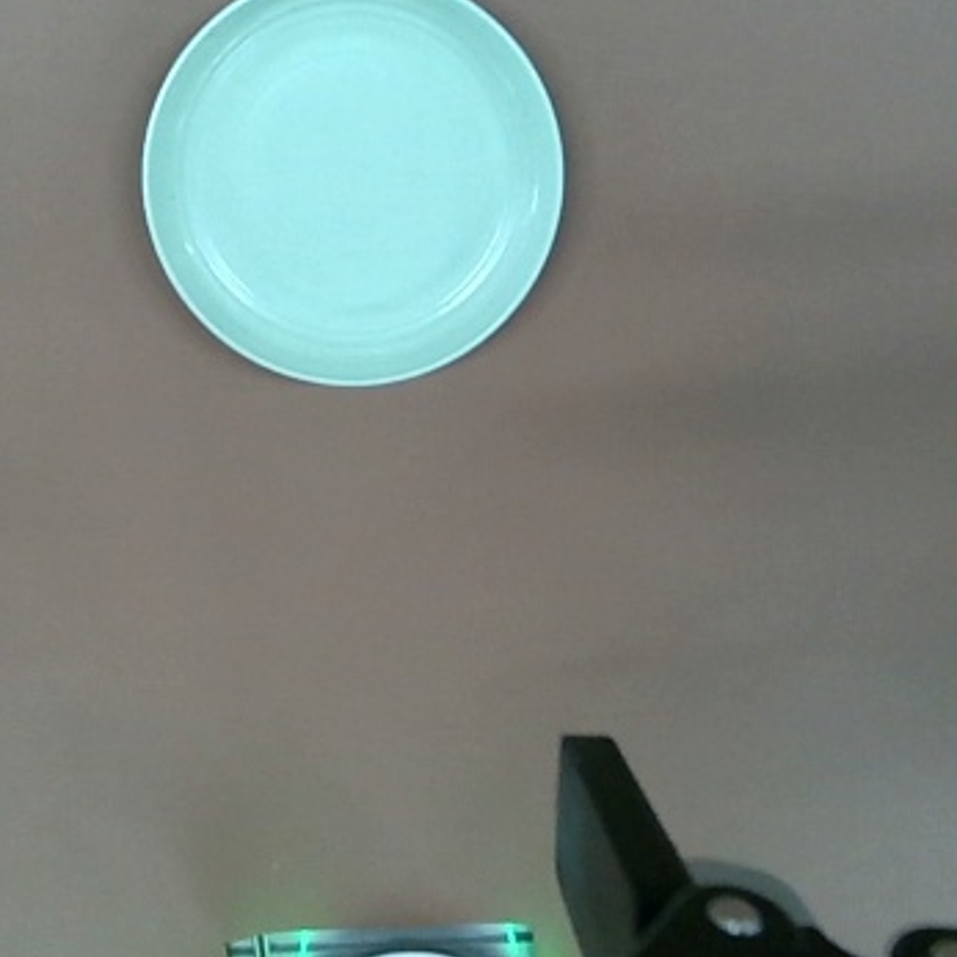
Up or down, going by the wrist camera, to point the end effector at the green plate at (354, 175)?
up
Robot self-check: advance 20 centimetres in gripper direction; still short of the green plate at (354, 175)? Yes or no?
yes
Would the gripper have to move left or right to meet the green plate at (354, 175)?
right
